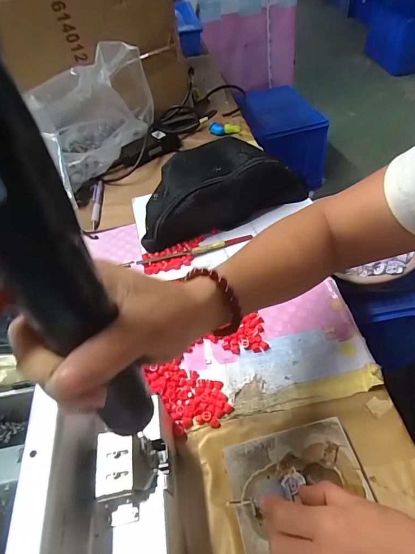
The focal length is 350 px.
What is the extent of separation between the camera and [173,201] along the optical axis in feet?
1.695

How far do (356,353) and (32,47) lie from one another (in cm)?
93.0

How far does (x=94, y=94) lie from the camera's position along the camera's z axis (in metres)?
0.692

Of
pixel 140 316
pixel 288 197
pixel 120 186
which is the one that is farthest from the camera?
pixel 120 186

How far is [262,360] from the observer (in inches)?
16.08

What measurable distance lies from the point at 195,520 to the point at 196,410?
0.319ft

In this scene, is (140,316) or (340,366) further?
(340,366)

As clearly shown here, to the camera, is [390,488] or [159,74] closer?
[390,488]

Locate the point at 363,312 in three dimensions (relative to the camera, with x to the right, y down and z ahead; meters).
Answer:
(0.411, 0.093, 0.890)

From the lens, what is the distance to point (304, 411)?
36.1 cm

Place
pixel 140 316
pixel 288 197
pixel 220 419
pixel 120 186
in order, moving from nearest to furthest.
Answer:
1. pixel 140 316
2. pixel 220 419
3. pixel 288 197
4. pixel 120 186

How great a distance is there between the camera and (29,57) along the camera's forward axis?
0.836 m

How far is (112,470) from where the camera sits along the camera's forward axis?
0.256 metres

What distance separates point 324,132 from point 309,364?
1787 millimetres

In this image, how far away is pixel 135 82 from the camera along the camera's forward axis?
80.5 centimetres

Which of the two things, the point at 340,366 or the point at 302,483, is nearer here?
the point at 302,483

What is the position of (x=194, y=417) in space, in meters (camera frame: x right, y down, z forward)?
(-0.013, 0.149, 0.369)

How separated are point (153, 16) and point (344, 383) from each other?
86.8 centimetres

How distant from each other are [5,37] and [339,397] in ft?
3.237

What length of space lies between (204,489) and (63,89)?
2.606 ft

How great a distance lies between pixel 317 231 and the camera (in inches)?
12.47

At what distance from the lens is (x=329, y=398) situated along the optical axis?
0.367 m

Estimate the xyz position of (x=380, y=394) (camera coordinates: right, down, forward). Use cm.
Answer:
(18.6, 12.6, 36.3)
